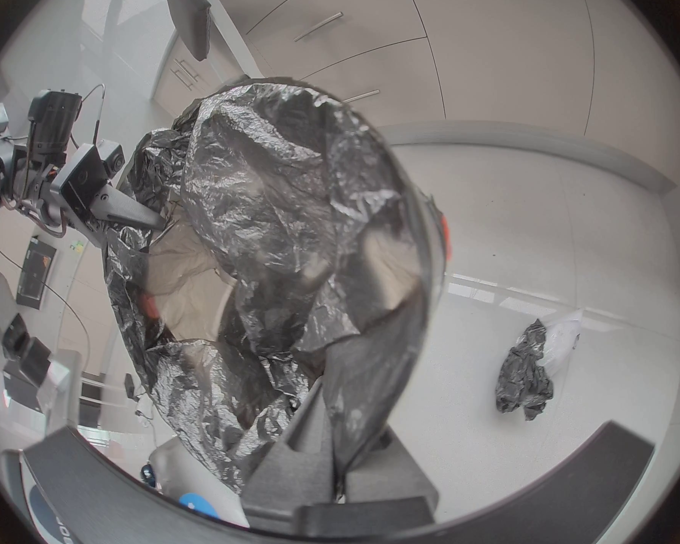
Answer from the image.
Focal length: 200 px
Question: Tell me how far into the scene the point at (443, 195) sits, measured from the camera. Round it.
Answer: Estimated at 45 cm.

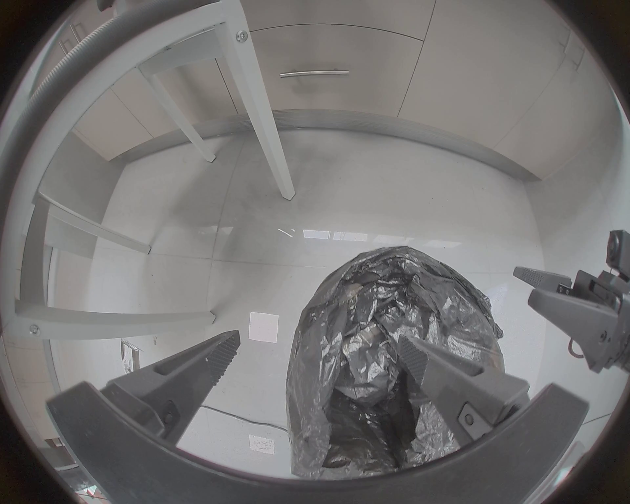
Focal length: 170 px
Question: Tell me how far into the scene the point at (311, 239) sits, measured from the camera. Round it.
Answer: Estimated at 40 cm.

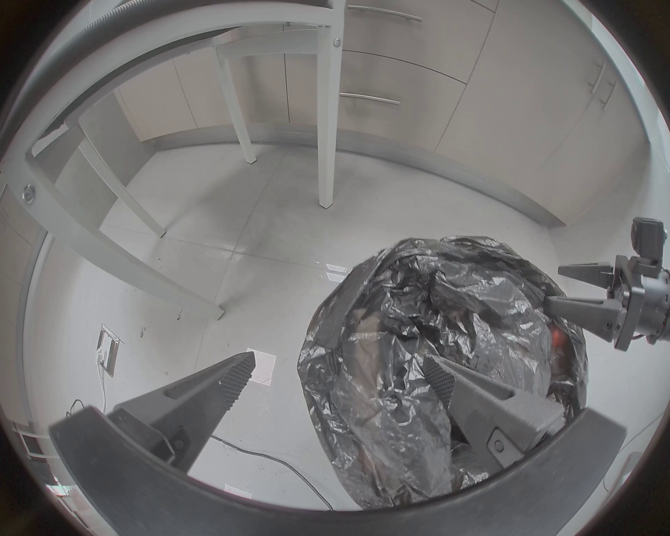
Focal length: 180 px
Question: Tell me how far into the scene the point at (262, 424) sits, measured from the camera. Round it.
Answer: Estimated at 26 cm.

